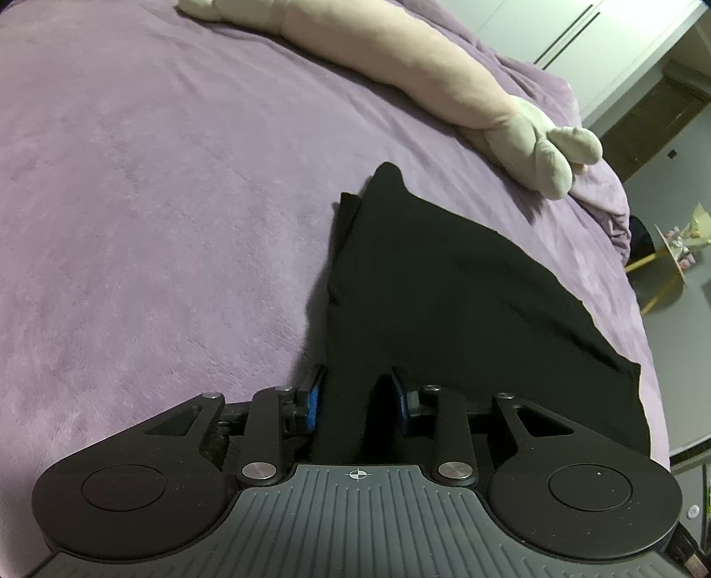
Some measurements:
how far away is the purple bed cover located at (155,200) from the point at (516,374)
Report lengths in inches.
They're about 10.1 in apart.
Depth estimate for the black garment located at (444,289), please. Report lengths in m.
0.217 m or so.
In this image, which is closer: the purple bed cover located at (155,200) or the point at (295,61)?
The purple bed cover located at (155,200), I think.
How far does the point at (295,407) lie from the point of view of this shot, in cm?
Roughly 10.1 cm from the viewpoint.
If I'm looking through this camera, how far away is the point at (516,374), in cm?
Its depth is about 21.0 cm.
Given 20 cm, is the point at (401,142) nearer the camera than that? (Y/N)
N
